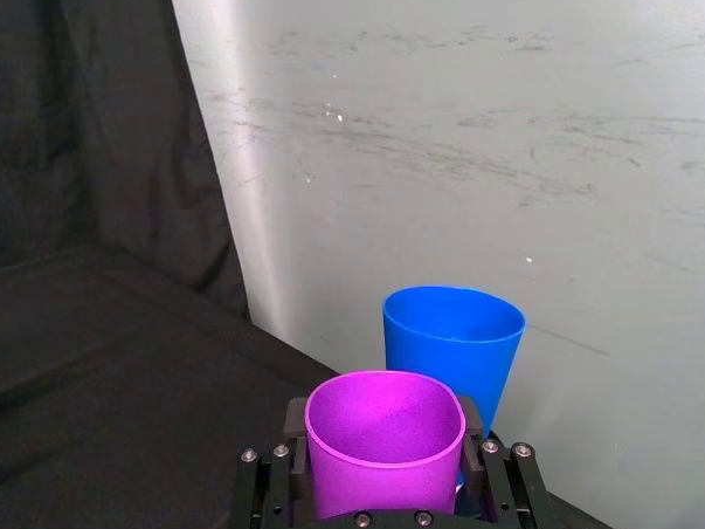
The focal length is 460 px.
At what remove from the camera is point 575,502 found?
65.2 cm

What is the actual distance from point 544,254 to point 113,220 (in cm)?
68.7

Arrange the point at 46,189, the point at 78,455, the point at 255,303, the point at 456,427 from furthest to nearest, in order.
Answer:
1. the point at 255,303
2. the point at 46,189
3. the point at 78,455
4. the point at 456,427

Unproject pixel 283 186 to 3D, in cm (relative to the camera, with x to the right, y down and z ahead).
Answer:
(-13.0, -14.7, 86.8)

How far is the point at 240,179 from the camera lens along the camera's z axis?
0.96 meters

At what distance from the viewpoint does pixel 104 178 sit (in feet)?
2.49

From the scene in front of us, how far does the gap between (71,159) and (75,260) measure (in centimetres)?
16.3

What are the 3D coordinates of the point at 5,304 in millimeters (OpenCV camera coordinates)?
(-447, 52, 581)

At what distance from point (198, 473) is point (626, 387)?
0.48m

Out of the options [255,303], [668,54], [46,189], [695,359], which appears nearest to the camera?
[668,54]

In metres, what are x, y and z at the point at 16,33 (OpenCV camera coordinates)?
(-0.464, -0.320, 0.628)

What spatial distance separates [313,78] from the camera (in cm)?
71.3

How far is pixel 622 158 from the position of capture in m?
0.46

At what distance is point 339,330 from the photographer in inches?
35.72

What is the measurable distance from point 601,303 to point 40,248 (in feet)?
2.66

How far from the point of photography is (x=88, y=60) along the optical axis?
0.70m

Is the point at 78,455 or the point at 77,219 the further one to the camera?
the point at 77,219

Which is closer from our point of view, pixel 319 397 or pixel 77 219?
pixel 319 397

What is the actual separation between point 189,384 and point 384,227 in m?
0.39

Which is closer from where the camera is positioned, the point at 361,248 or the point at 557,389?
the point at 557,389

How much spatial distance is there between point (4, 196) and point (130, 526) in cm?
58.9

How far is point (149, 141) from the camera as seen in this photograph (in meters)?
0.77

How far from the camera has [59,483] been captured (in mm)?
340
